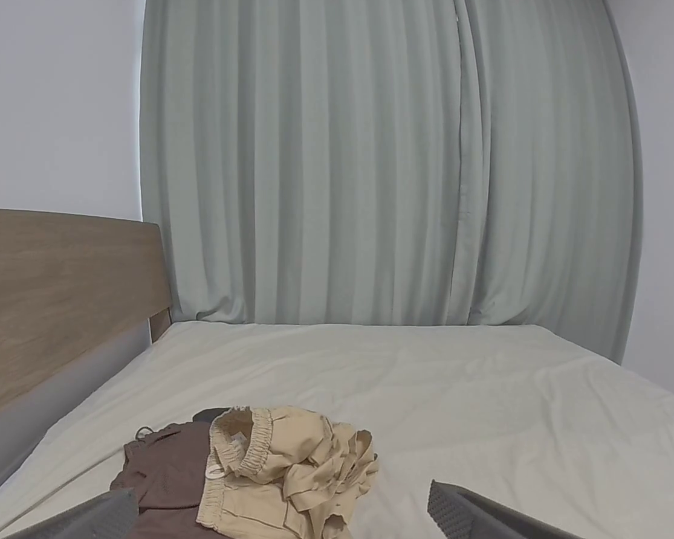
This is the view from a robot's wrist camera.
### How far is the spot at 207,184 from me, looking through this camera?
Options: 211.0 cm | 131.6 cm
131.6 cm

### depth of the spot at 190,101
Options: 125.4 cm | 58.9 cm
125.4 cm

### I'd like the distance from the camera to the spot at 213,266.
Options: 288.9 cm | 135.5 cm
135.5 cm

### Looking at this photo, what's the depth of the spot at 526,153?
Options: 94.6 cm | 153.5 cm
153.5 cm

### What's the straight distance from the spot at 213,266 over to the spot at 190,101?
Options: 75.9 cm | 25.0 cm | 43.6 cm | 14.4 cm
75.9 cm

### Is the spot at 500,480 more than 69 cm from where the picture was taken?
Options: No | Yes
No

